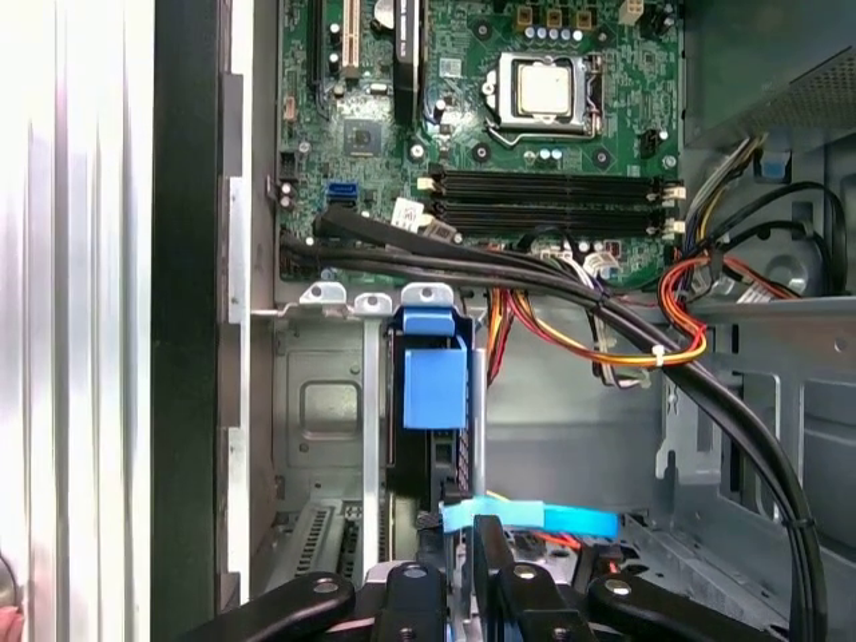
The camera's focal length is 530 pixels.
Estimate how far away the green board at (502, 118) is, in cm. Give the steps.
Actual span ≈ 24.5 cm
Opposite edges: (282, 118), (677, 118)
Span in pixels = 677 - 282 = 395 px
Depth = focal length · actual span / span in pixels = 530 · 24.5 / 395 = 32.9 cm
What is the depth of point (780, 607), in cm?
23.7
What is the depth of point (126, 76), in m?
0.322
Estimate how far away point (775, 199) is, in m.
0.347
